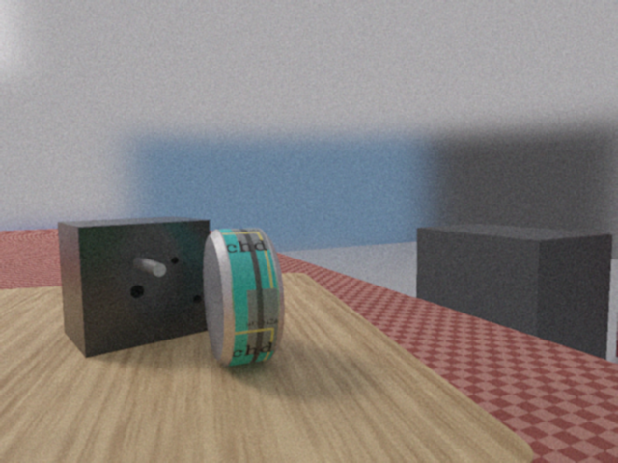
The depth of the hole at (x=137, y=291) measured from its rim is 0.013 m.
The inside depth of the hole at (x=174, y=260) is 0.007 m.
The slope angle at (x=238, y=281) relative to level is 68°.
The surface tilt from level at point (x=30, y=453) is 0°.
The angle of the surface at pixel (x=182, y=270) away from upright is 0°.
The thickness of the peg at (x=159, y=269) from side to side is 0.008 m.
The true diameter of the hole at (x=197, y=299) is 0.007 m.
